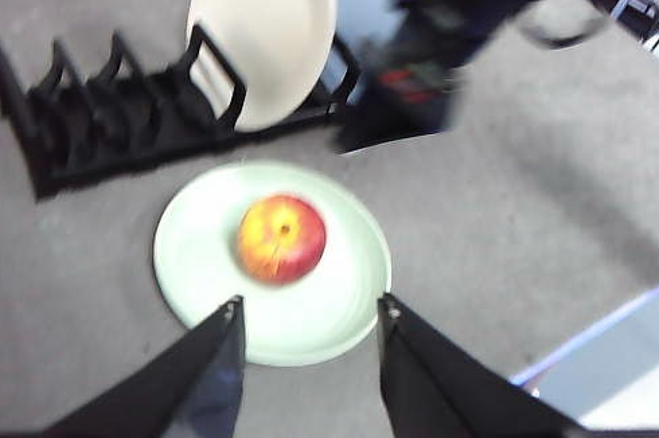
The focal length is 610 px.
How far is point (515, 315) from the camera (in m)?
0.559
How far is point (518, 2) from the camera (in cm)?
35.7
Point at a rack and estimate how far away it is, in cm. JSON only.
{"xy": [74, 124], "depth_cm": 55.7}
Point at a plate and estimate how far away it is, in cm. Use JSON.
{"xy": [195, 284], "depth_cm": 49.8}
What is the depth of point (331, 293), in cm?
52.2
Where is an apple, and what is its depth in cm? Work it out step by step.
Location: (283, 238)
Opposite edges: (281, 195), (281, 285)
Size in pixels = 285 - 195 = 90 px
Actual size ≈ 7.2 cm
Depth = focal length × actual size / size in pixels = 610 × 7.2 / 90 = 48.8 cm
